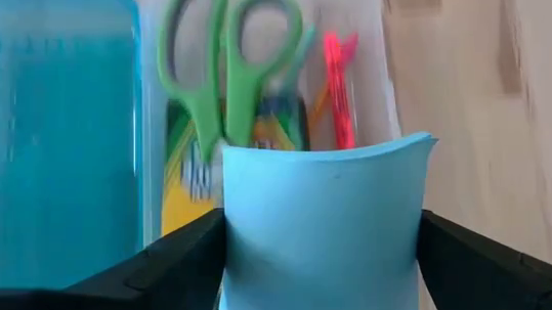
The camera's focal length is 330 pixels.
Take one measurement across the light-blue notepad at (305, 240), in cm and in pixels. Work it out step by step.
True size ≈ 5.3 cm
Edge pixels: (227, 240), (416, 240)
Size in the image = 416 - 227 = 189 px
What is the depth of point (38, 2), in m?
0.200
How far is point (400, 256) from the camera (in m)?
0.090
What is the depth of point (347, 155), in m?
0.078
